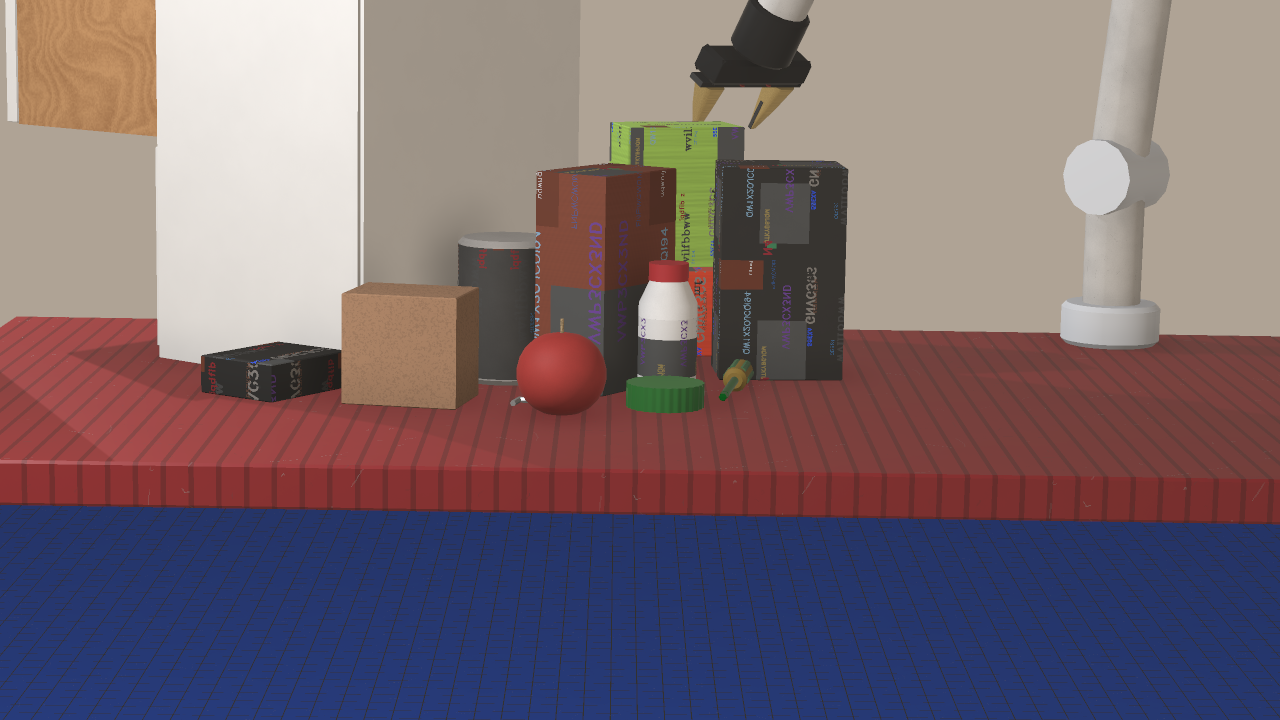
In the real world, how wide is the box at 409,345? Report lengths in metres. approximately 0.10m
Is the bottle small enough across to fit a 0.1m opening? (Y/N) Y
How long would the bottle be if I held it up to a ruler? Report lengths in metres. approximately 0.09m
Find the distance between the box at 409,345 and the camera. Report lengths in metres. approximately 2.00m
